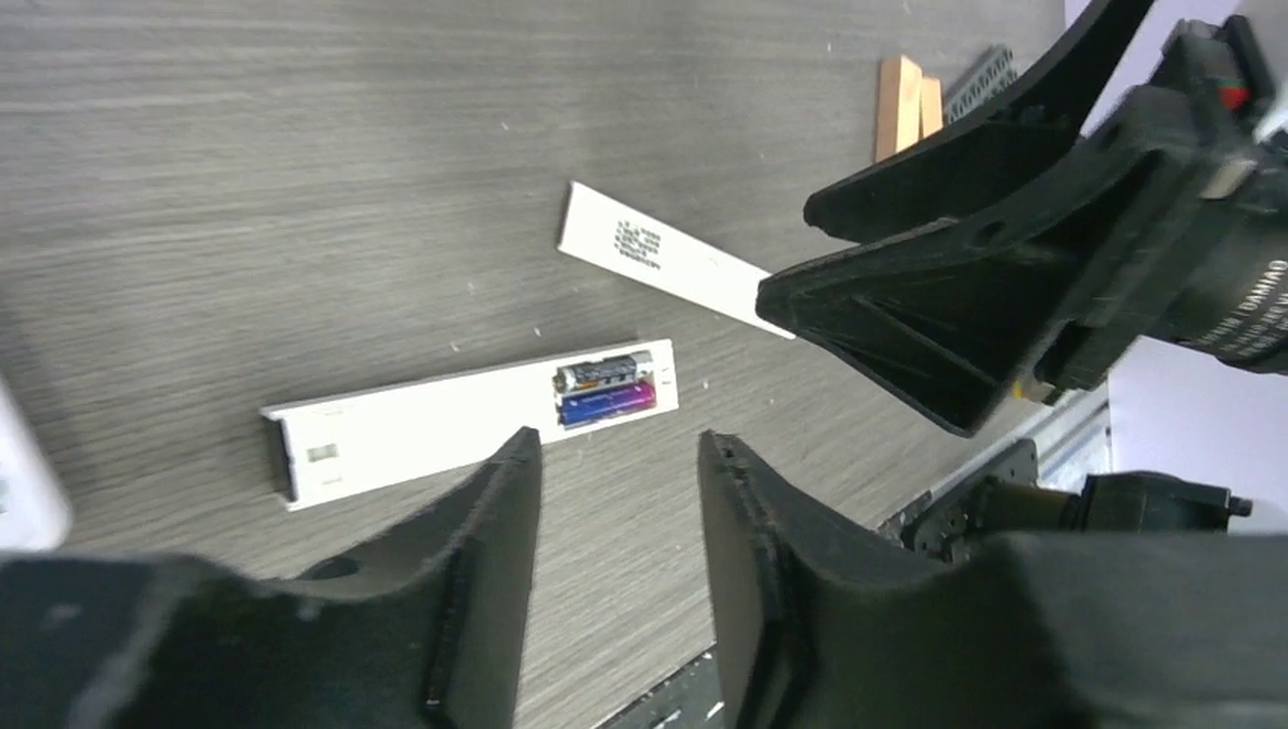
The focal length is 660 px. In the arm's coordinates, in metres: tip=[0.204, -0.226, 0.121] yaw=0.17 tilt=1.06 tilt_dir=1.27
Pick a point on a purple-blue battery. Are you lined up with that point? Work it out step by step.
Purple-blue battery: pixel (605, 403)
Going straight down, the gripper lands at: (466, 425)
Offset right in the picture ≈ 0.057 m
Offset up in the picture ≈ 0.006 m
Picture right, in the arm's axes = (cos(yaw), sin(yaw)) = (cos(0.17), sin(0.17)) = (0.986, 0.169)
Picture up, in the arm's axes = (-sin(yaw), cos(yaw)) = (-0.169, 0.986)
Move = offset right · picture right + offset up · picture up = 0.057 · (0.986, 0.169) + 0.006 · (-0.169, 0.986) = (0.055, 0.016) m
Goal = tip + move = (0.204, -0.226) + (0.055, 0.016) = (0.259, -0.210) m
Length of the move = √(0.055² + 0.016²) = 0.057 m
Lined up (within 0.02 m)? 0.057 ≥ 0.02, so no
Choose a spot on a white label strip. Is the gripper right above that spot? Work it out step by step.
White label strip: pixel (614, 236)
Going straight down, the gripper lands at: (466, 425)
Offset right in the picture ≈ 0.074 m
Offset up in the picture ≈ 0.077 m
Picture right, in the arm's axes = (cos(yaw), sin(yaw)) = (cos(0.17), sin(0.17)) = (0.986, 0.169)
Picture up, in the arm's axes = (-sin(yaw), cos(yaw)) = (-0.169, 0.986)
Move = offset right · picture right + offset up · picture up = 0.074 · (0.986, 0.169) + 0.077 · (-0.169, 0.986) = (0.060, 0.088) m
Goal = tip + move = (0.204, -0.226) + (0.060, 0.088) = (0.264, -0.138) m
Length of the move = √(0.060² + 0.088²) = 0.107 m
Lined up (within 0.02 m)? 0.107 ≥ 0.02, so no
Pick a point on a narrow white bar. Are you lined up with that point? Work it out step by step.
Narrow white bar: pixel (381, 436)
Going straight down, the gripper lands at: (466, 425)
Offset right in the picture ≈ -0.028 m
Offset up in the picture ≈ -0.001 m
Picture right, in the arm's axes = (cos(yaw), sin(yaw)) = (cos(0.17), sin(0.17)) = (0.986, 0.169)
Picture up, in the arm's axes = (-sin(yaw), cos(yaw)) = (-0.169, 0.986)
Move = offset right · picture right + offset up · picture up = -0.028 · (0.986, 0.169) + (-0.001) · (-0.169, 0.986) = (-0.027, -0.006) m
Goal = tip + move = (0.204, -0.226) + (-0.027, -0.006) = (0.177, -0.232) m
Length of the move = √((-0.027)² + (-0.006)²) = 0.028 m
Lined up (within 0.02 m)? 0.028 ≥ 0.02, so no
